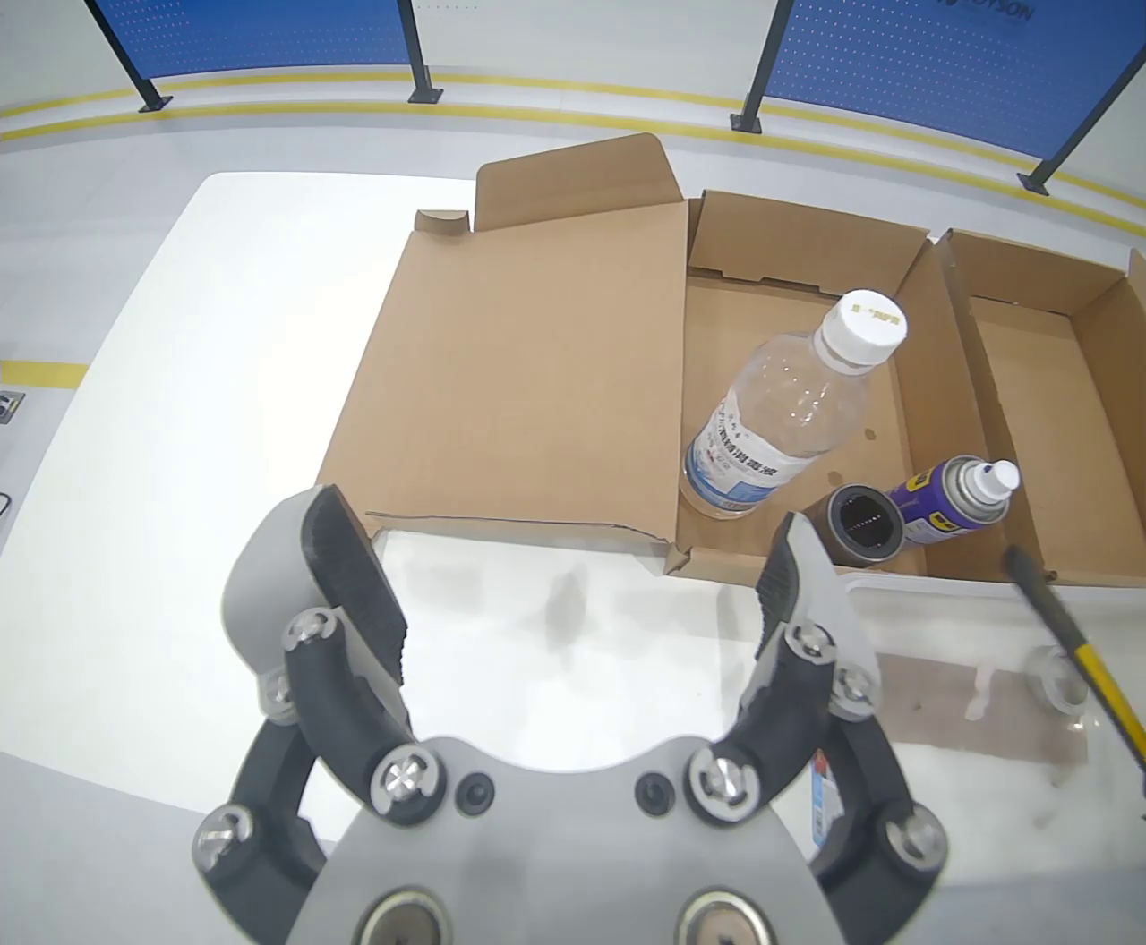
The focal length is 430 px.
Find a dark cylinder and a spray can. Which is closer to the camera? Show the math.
Dark cylinder: at (857, 523), depth ≈ 27.2 cm
Spray can: at (964, 493), depth ≈ 23.3 cm
Compare the depths: 23.3 < 27.2
Closer to the camera: spray can
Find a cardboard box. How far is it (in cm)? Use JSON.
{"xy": [547, 355], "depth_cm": 33.3}
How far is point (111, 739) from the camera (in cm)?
26.6
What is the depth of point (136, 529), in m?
0.318
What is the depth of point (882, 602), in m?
0.305
